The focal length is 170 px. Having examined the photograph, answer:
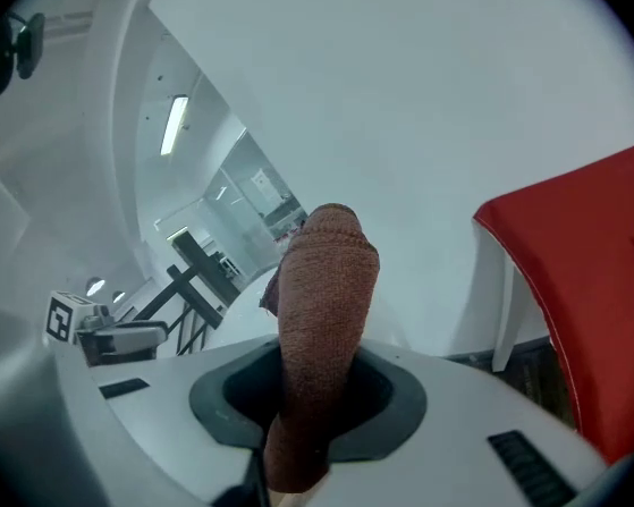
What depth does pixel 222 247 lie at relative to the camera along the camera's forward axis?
12.636ft

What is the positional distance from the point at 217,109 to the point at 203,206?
2.320 m

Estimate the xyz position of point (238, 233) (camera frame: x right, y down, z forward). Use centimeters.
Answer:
(-187.2, -48.6, 384.7)

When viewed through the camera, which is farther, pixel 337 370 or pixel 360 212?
pixel 360 212

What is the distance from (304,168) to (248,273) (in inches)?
168.71

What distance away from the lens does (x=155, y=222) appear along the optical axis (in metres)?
2.728

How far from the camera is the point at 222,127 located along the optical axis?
89.45 inches

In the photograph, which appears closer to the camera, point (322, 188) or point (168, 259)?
point (322, 188)

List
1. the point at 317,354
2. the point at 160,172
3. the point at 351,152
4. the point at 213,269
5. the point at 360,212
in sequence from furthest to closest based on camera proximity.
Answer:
the point at 160,172, the point at 213,269, the point at 360,212, the point at 351,152, the point at 317,354

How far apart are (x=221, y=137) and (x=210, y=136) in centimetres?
33.1

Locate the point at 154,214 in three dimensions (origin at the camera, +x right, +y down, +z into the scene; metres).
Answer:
(-3.417, -0.805, 2.717)

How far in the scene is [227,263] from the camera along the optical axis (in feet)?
13.442

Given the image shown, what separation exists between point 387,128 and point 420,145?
0.235 feet

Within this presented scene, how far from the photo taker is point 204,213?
3626mm

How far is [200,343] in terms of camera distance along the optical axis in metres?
2.031

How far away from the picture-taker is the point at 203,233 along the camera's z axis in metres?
3.591

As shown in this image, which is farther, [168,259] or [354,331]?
[168,259]

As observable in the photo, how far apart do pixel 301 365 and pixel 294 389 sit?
1.6 centimetres

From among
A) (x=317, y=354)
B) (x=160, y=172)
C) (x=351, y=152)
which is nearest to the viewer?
(x=317, y=354)

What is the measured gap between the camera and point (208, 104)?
181.6cm

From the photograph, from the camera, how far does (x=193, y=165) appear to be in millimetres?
2948

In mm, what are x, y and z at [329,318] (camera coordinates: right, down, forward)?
(5, 26, 67)

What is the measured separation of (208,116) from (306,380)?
3547mm
